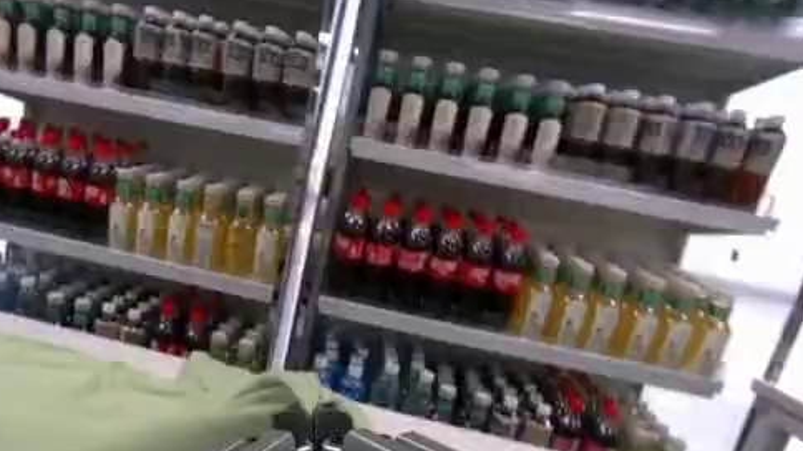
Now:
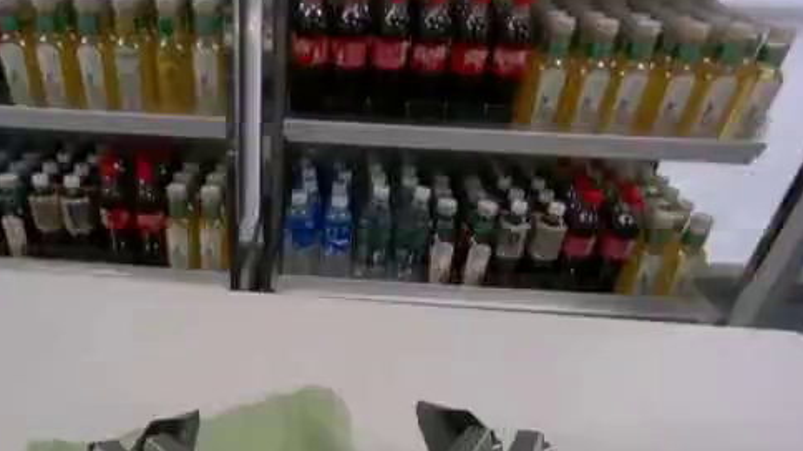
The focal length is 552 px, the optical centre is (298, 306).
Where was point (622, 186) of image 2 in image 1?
[604, 401]
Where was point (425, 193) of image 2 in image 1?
[430, 377]
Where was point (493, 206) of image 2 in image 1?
[487, 397]
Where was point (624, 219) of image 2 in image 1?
[604, 429]
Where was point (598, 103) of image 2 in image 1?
[578, 325]
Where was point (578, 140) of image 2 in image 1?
[561, 352]
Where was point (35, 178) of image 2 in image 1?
[105, 306]
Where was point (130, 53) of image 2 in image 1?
[209, 226]
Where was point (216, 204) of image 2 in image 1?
[250, 356]
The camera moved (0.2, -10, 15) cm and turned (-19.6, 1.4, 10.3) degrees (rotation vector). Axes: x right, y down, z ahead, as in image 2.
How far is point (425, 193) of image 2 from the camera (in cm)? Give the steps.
Same point in image 1: (430, 377)
Lens distortion: small
Without the rotation = (430, 377) rotated by (19.6, -1.4, -10.3) degrees = (412, 163)
Shift in y = 163 − 193 = -30 px
Pixels from centre = 163 − 306 = -143 px
Depth = (focal length × move down − pixels from centre × move ahead) ÷ shift = (552 × (-10) − (-143) × 15) ÷ (-30) = (-5520 − (-2145)) ÷ (-30) = -3375 ÷ (-30) = 112.5 cm
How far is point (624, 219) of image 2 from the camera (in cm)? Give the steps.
Same point in image 1: (604, 429)
Lens distortion: small
Without the rotation = (604, 429) rotated by (19.6, -1.4, -10.3) degrees = (586, 184)
Shift in x = 586 − 624 = -38 px
Pixels from centre = 586 − 298 = 288 px
Depth = (focal length × move right − pixels from centre × move ahead) ÷ shift = (552 × 0.2 − 288 × 15) ÷ (-38) = (110.4 − 4320) ÷ (-38) = -4209.6 ÷ (-38) = 110.8 cm
